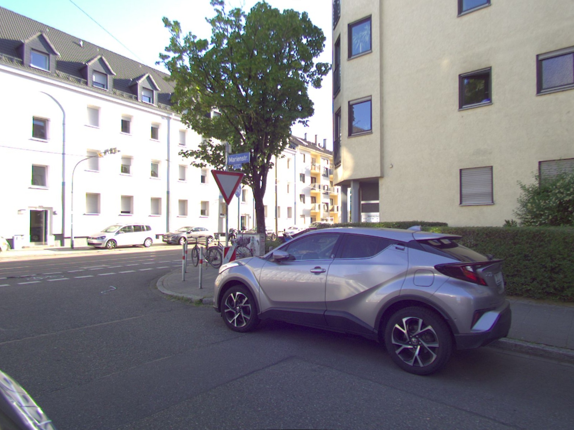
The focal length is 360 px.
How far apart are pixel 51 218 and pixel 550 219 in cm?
2682

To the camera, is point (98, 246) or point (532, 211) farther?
point (98, 246)

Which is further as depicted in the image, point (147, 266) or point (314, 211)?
point (314, 211)

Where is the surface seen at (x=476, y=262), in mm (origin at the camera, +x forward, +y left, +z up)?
(3772, -2035, -489)

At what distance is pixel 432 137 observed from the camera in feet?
35.3

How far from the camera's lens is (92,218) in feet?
85.2

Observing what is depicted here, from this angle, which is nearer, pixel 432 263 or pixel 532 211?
pixel 432 263

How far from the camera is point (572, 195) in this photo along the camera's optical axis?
23.1 feet

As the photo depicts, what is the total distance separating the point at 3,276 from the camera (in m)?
11.5

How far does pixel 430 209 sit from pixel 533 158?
9.65ft

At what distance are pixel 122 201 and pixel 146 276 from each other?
19.2m

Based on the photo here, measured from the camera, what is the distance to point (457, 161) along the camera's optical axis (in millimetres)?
10253

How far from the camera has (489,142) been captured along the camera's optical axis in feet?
31.9

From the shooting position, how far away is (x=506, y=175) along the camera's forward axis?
9.41 m

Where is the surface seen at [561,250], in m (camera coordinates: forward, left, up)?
(6.06, -4.78, -0.60)

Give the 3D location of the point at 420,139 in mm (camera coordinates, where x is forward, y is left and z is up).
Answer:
(10988, -4164, 2287)

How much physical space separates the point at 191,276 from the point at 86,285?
274 cm

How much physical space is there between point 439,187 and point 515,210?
6.83ft

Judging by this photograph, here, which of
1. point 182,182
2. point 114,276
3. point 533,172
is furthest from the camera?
point 182,182

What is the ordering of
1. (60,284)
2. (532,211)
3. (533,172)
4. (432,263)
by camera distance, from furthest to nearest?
1. (60,284)
2. (533,172)
3. (532,211)
4. (432,263)

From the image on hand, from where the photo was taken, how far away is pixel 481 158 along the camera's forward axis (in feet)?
32.2

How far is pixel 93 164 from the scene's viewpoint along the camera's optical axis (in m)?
26.5

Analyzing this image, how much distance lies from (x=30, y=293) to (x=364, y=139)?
10159 millimetres
